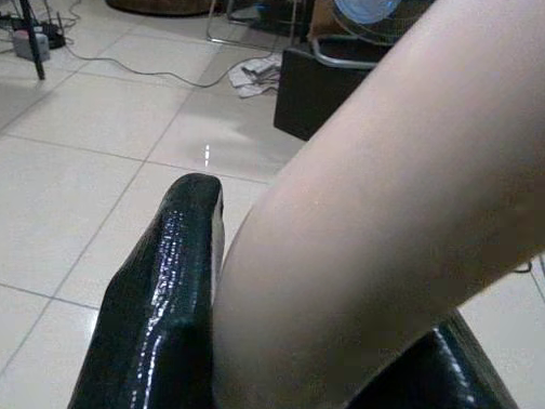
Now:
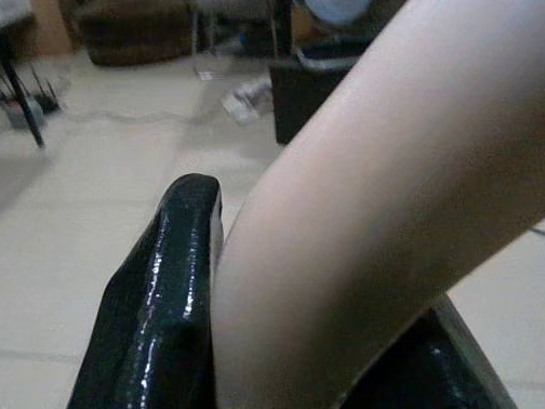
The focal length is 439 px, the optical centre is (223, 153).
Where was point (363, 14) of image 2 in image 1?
[386, 22]
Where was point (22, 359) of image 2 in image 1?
out of view
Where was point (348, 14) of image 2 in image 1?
[371, 19]
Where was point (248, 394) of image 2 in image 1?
moved
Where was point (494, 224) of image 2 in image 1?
on the gripper
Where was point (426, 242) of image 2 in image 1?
on the gripper
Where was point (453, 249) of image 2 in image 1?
on the gripper
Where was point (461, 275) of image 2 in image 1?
on the gripper
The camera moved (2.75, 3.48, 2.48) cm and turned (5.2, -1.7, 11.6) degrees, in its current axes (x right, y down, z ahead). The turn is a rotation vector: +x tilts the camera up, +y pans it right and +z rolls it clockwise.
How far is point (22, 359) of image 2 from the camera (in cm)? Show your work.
Same point in image 1: out of view, so can't triangulate
Estimated depth ≈ 84.3 cm
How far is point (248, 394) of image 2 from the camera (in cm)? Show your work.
Same point in image 1: it moved, so can't triangulate
Estimated depth ≈ 5.8 cm
